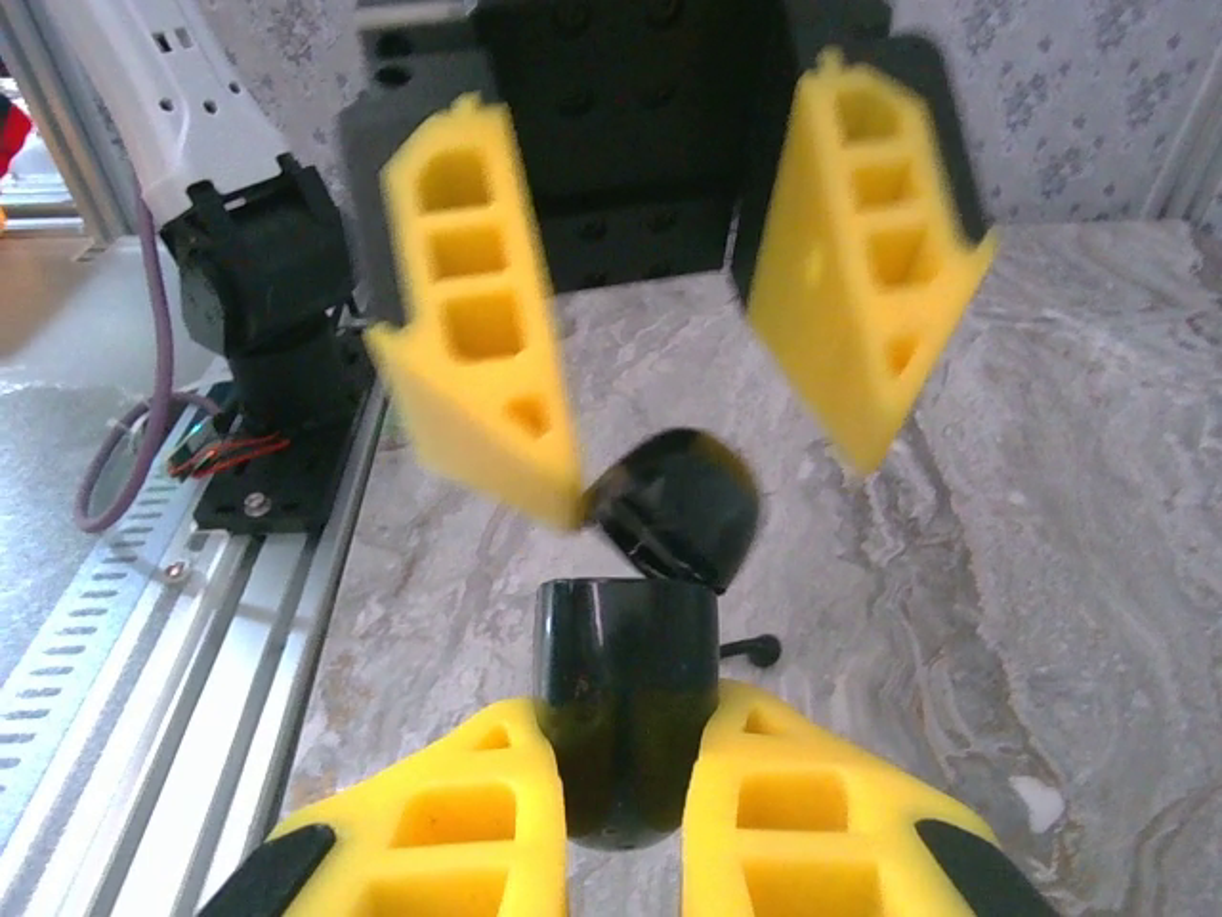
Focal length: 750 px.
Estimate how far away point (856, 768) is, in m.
0.07
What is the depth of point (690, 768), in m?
0.07
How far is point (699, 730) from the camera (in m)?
0.08
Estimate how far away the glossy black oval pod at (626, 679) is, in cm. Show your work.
True span ≈ 3.0 cm
Endpoints: (626, 579), (626, 847)
Span in the image = 847 − 579 = 268 px
Depth = focal length × true span ÷ span in the image = 750 × 3.0 ÷ 268 = 8.4 cm
